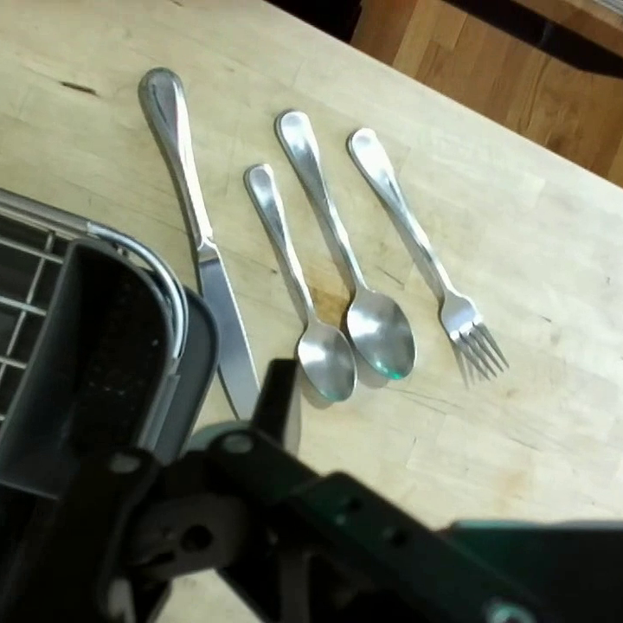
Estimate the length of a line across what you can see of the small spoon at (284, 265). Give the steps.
Actual size: about 16.5 cm
Edges: (244, 174), (344, 399)
Size in pixels = sqrt((344 - 244)^2 + (399 - 174)^2) = 246 px
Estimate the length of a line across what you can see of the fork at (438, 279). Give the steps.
Actual size: about 20.0 cm
Edges: (354, 131), (492, 375)
Size in pixels = sqrt((492 - 354)^2 + (375 - 131)^2) = 280 px
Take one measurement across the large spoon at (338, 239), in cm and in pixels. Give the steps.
Actual size: about 19.3 cm
Edges: (282, 113), (401, 377)
Size in pixels = sqrt((401 - 282)^2 + (377 - 113)^2) = 290 px
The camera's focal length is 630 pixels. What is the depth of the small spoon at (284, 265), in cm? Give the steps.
Distance from the camera = focal length * actual size / size in pixels = 630 * 16.5 / 246 = 42.3 cm
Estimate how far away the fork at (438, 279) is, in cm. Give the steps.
Distance from the camera = focal length * actual size / size in pixels = 630 * 20.0 / 280 = 45.0 cm
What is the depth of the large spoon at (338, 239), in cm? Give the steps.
Distance from the camera = focal length * actual size / size in pixels = 630 * 19.3 / 290 = 41.9 cm
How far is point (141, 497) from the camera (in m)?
0.100
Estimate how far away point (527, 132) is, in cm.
142.8
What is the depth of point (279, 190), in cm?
42.7
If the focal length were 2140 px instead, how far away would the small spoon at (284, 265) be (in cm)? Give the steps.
Distance from the camera = focal length * actual size / size in pixels = 2140 * 16.5 / 246 = 143.5 cm
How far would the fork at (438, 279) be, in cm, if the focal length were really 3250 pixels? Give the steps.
Distance from the camera = focal length * actual size / size in pixels = 3250 * 20.0 / 280 = 232.1 cm
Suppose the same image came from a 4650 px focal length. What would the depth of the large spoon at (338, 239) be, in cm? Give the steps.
Distance from the camera = focal length * actual size / size in pixels = 4650 * 19.3 / 290 = 309.5 cm
